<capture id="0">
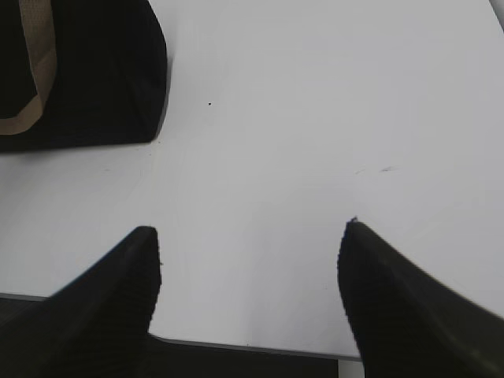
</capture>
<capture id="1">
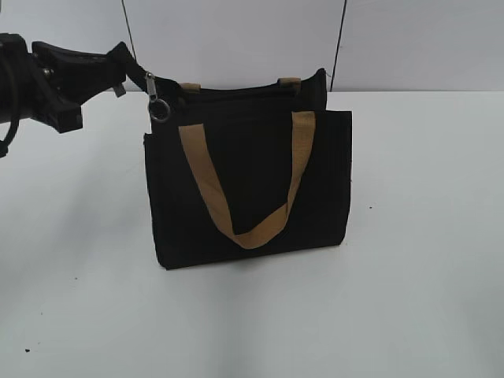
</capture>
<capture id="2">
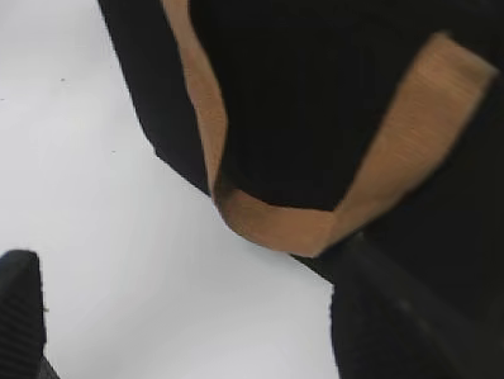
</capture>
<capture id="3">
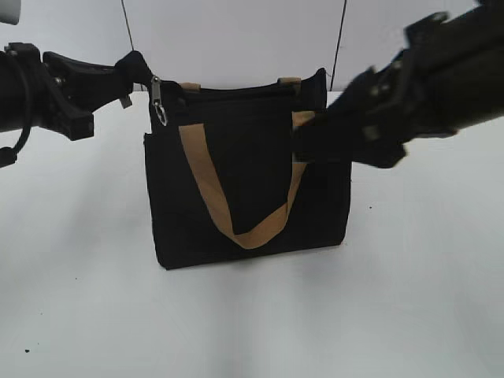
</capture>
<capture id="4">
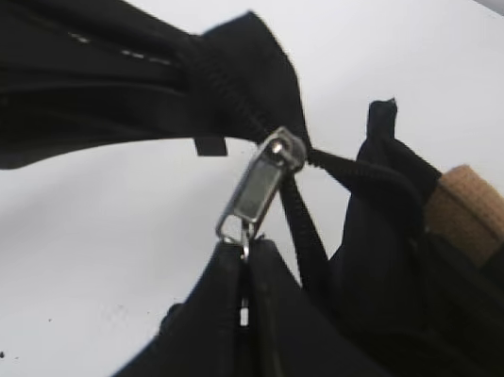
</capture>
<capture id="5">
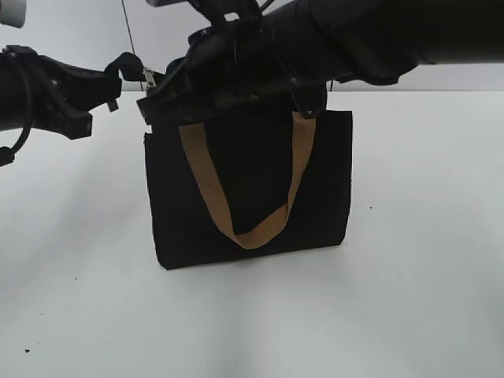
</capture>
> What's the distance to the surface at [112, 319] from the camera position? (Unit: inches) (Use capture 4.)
13.2in
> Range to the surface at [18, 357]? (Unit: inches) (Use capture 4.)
13.2in
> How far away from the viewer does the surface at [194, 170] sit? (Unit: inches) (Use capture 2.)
15.9in
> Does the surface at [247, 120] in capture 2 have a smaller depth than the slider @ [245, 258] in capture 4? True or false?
false
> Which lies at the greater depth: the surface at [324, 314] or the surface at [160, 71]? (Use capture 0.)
the surface at [160, 71]
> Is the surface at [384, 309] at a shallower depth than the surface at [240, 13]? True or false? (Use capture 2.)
true
